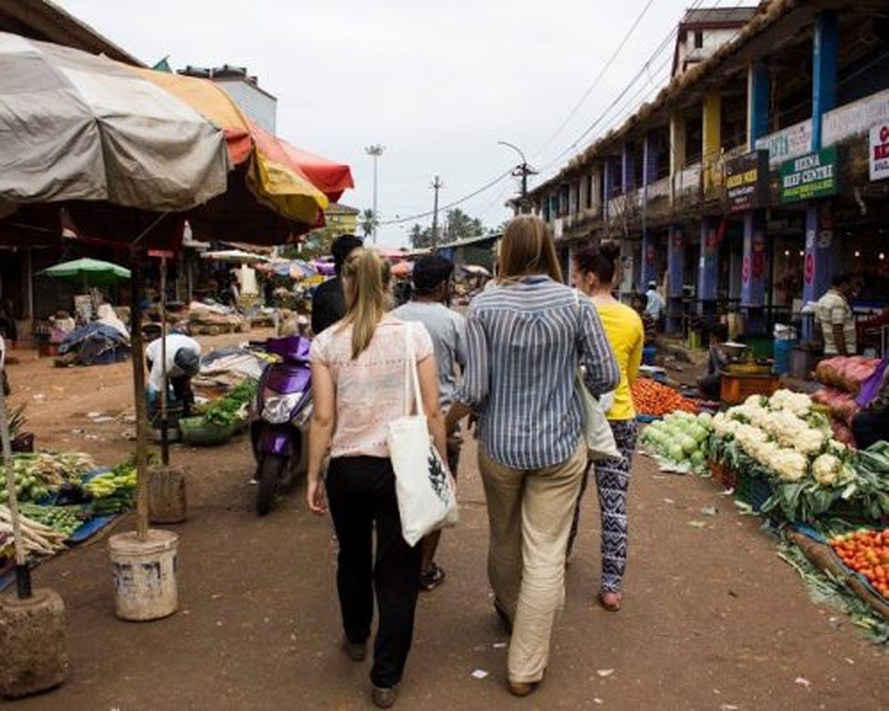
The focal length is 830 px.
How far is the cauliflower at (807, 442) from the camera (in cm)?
617.4
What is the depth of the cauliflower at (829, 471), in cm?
584.0
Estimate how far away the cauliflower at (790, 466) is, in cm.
601.2
